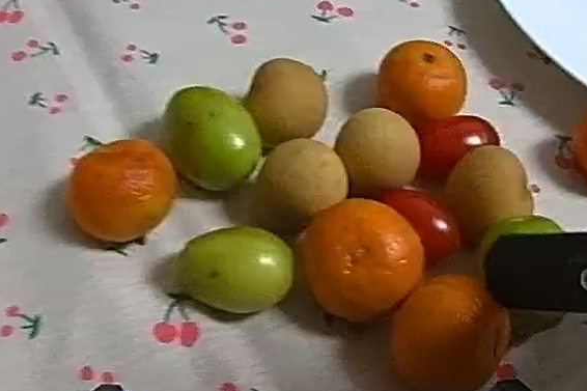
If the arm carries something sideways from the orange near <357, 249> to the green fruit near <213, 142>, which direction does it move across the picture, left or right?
left
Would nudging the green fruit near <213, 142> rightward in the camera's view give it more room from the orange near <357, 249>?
no
